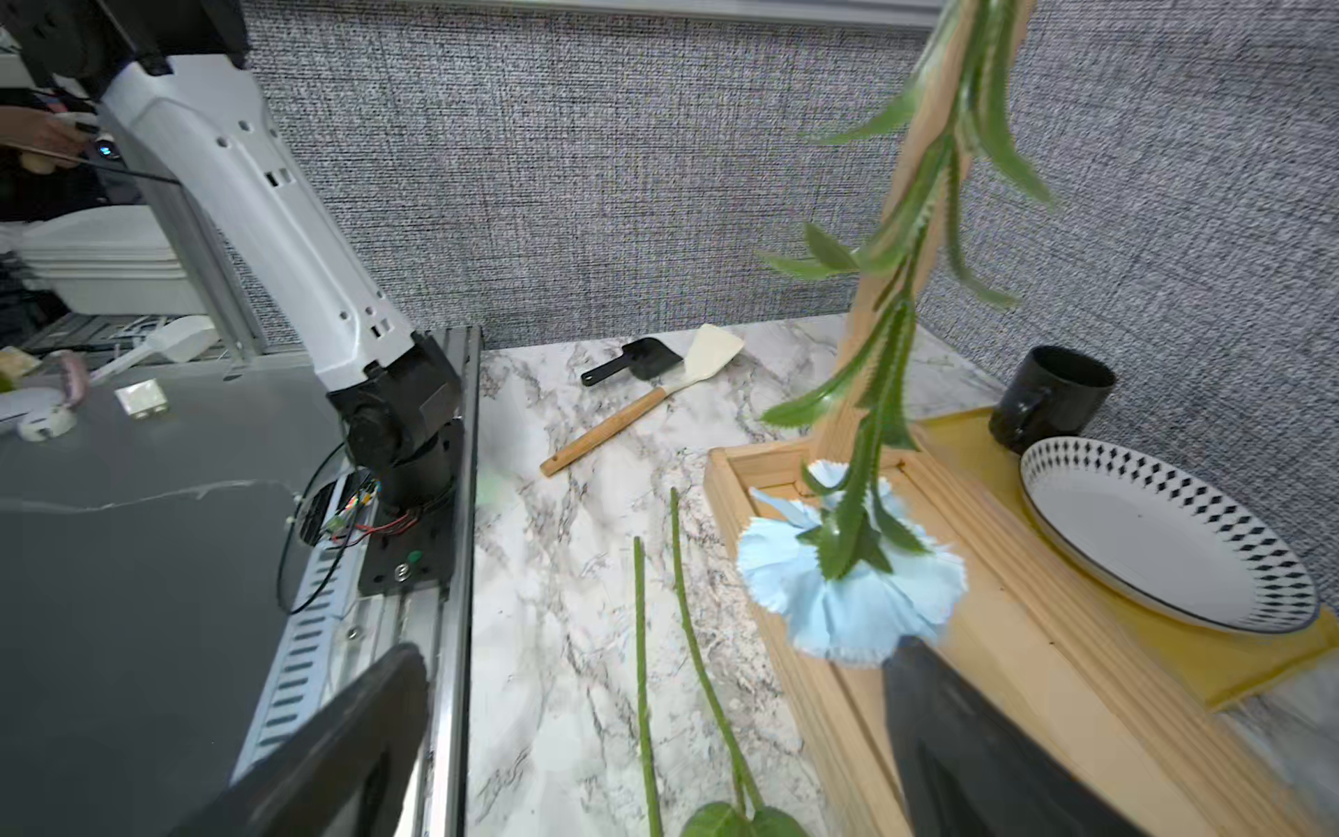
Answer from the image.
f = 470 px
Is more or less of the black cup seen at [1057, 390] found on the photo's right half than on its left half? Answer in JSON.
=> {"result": "more"}
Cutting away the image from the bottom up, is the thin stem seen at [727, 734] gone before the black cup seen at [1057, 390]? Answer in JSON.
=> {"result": "yes"}
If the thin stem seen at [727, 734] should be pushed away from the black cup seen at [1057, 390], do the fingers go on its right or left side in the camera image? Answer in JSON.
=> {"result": "right"}
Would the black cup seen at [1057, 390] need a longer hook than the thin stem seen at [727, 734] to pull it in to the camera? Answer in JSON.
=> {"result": "yes"}
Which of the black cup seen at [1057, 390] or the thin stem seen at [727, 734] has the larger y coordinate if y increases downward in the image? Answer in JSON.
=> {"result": "the thin stem"}
